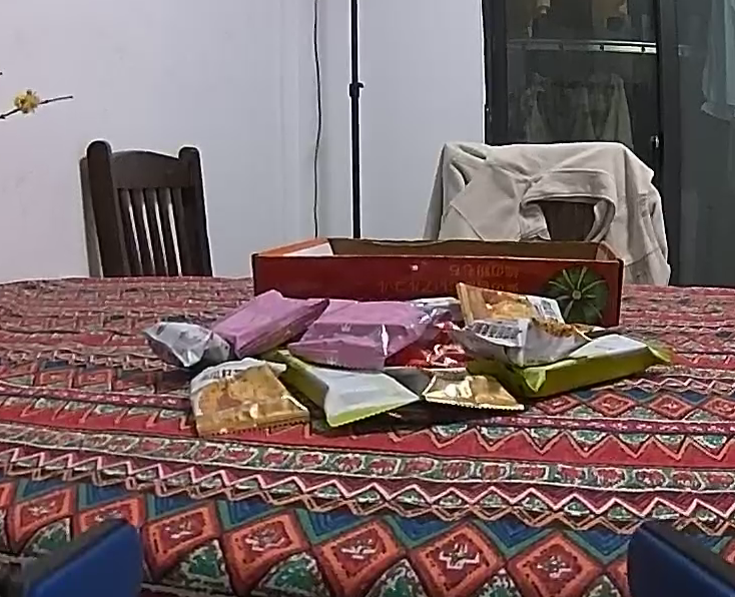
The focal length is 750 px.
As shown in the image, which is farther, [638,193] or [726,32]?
[726,32]

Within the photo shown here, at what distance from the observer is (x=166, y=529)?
28.0 cm

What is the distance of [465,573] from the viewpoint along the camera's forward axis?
24.6cm

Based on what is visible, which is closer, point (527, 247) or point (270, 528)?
point (270, 528)

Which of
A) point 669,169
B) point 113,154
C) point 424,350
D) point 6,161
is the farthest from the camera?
point 669,169

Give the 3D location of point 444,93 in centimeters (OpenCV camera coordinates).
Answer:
(23.2, -63.3, 223.0)

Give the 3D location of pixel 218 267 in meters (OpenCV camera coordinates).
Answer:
(-0.355, -0.075, 1.755)

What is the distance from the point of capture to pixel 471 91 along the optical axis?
222.3 centimetres

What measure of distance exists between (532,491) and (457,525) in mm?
47

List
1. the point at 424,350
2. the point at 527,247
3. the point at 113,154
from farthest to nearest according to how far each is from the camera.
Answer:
1. the point at 113,154
2. the point at 527,247
3. the point at 424,350

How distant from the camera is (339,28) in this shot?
7.130 feet

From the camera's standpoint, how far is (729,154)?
2.442 meters

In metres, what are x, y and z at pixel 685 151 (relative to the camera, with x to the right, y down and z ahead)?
(1.138, -0.543, 2.477)

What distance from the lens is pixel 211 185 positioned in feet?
5.614

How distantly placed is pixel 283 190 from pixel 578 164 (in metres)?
0.875

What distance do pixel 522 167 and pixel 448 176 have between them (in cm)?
16.8

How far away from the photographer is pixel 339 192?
7.374 feet

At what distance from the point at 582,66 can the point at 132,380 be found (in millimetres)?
2188

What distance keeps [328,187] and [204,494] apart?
6.477 ft

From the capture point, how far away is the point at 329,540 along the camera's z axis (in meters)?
0.271

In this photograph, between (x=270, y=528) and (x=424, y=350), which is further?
(x=424, y=350)

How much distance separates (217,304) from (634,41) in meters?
1.958

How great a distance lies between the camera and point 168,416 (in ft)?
1.416
